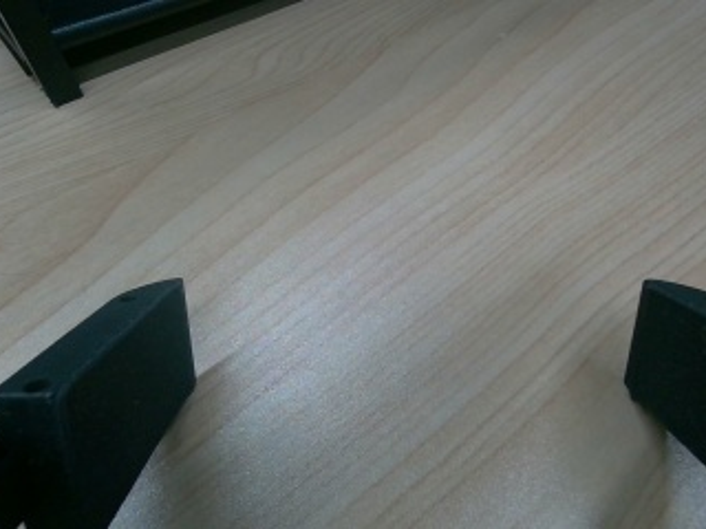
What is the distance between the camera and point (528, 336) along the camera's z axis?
0.11m

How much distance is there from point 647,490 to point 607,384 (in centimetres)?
2.1

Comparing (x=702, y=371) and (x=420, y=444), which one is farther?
(x=420, y=444)

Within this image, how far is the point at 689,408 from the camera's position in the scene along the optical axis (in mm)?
73

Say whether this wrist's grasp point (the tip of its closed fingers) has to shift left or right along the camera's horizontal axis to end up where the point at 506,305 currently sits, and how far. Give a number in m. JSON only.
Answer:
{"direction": "right", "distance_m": 0.024}

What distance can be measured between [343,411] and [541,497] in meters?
0.04

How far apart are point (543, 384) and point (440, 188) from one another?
0.06 metres

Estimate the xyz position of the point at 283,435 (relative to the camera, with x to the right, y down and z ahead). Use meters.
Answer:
(-0.014, 0.034, 0.096)

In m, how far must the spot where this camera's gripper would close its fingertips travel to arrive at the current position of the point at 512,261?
0.03

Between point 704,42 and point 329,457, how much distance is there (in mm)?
210

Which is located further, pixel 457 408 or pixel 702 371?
pixel 457 408

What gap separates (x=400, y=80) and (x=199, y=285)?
0.10 metres

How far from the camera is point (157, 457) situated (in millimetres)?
94

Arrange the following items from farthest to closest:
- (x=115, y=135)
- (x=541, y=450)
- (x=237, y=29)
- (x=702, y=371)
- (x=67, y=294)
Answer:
(x=237, y=29), (x=115, y=135), (x=67, y=294), (x=541, y=450), (x=702, y=371)

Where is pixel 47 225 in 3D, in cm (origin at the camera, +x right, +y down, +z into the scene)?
(-8.0, -1.0, 12.7)

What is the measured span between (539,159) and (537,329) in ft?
0.19

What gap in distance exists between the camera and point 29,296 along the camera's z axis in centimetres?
11.4

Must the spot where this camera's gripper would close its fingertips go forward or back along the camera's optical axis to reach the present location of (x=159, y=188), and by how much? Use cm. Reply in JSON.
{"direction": "forward", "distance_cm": 2.2}

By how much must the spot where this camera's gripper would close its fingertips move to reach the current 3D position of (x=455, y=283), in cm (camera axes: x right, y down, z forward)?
(1.2, -0.3, 0.4)

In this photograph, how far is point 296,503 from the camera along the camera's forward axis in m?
0.09

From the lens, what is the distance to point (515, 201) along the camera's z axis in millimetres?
133

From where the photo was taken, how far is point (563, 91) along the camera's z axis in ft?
0.54

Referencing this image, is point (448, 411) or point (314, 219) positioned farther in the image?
point (314, 219)

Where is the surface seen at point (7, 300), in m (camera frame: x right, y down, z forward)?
(-0.081, 0.009, 0.114)

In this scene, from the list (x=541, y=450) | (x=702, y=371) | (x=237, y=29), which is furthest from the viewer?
(x=237, y=29)

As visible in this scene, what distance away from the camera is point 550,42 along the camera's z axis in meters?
0.18

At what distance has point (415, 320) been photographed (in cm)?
11.1
